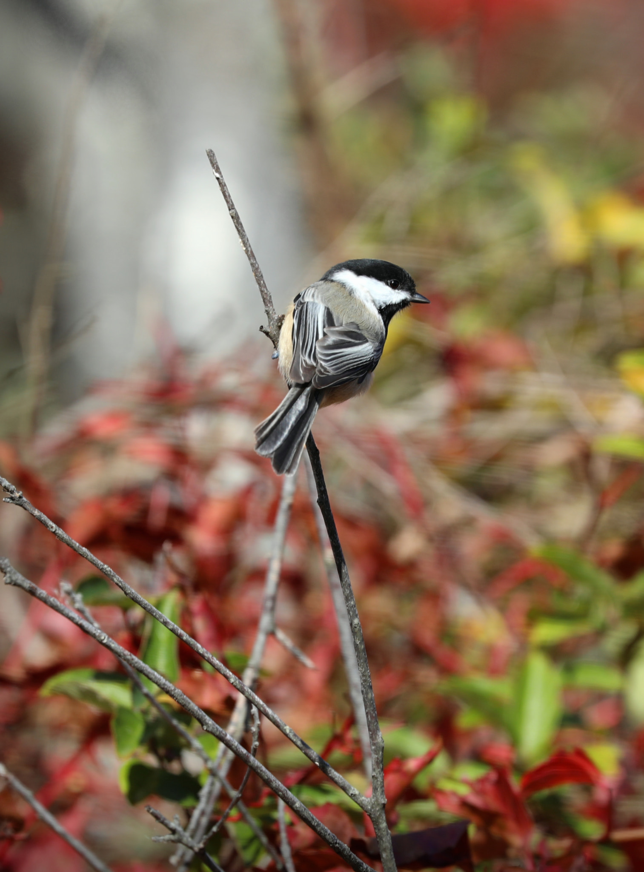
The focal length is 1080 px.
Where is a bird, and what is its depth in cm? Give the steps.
Position in the image: (331, 349)
Edges: (268, 455), (382, 262)
Apparent span = √((382 − 268)² + (455 − 262)²) = 224 px
Actual span ≈ 8.6 cm
Depth = focal length × actual span ÷ apparent span = 1080 × 8.6 ÷ 224 = 41.5 cm
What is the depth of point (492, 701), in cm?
42.8
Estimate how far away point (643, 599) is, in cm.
47.3
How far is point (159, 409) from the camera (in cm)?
55.5
